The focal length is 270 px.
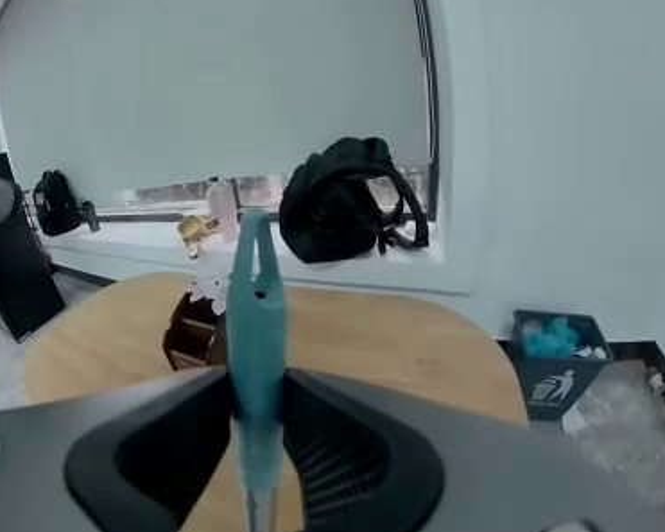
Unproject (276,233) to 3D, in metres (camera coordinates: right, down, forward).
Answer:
(-0.216, -0.127, 1.044)

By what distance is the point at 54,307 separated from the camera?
1.11 meters

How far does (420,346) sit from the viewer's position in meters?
0.46

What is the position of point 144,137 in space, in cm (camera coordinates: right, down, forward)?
(-87.9, -62.5, 99.2)

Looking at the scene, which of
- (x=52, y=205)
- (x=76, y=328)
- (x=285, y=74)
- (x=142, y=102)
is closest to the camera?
(x=76, y=328)

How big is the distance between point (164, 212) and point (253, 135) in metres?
0.84

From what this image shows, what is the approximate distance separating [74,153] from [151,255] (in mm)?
1040

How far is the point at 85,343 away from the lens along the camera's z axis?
428mm

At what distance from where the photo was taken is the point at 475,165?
65.0cm

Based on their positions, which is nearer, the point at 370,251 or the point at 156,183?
the point at 370,251

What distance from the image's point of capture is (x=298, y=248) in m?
0.83

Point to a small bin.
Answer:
[554,364]

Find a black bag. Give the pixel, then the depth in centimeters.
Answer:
[348,199], 74.3 centimeters

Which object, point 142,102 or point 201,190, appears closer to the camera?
point 142,102

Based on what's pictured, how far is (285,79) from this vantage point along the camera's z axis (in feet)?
2.65

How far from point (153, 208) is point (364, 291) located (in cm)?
140.0

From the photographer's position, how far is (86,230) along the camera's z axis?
1.35 m

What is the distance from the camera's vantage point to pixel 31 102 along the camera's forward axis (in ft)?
3.22

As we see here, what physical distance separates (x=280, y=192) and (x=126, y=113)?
895mm
